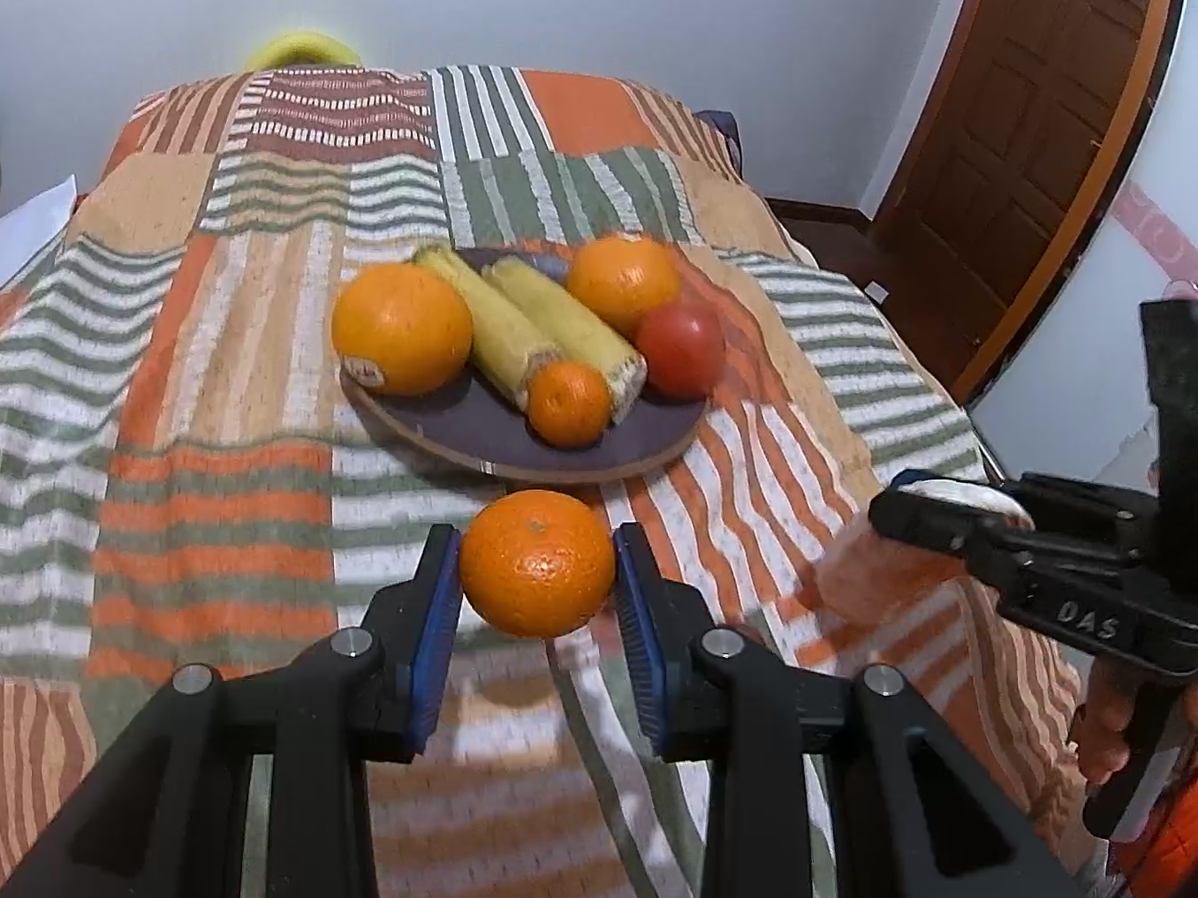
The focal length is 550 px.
> Comparing the large orange at (536, 556) with the red tomato at (678, 337), which is smaller in real life?
(A) the large orange (B) the red tomato
(A) the large orange
> For reaching the large orange at (536, 556), does the red tomato at (678, 337) go up or down in the picture?
(A) up (B) down
(B) down
> Determine if the dark round plate at (462, 420) sits right or left of the red tomato at (678, 337) in the picture.
(A) right (B) left
(B) left
> Looking at the dark round plate at (462, 420), would the large orange at (536, 556) have to come closer to the camera or go farther from it to end up there?
(A) farther (B) closer
(A) farther
> To head to the large orange at (536, 556), should the dark round plate at (462, 420) move down or up in the image?
(A) up (B) down
(B) down
> Along the camera's depth axis, is the red tomato at (678, 337) closer or farther than the large orange at (536, 556)?
(A) farther (B) closer
(A) farther
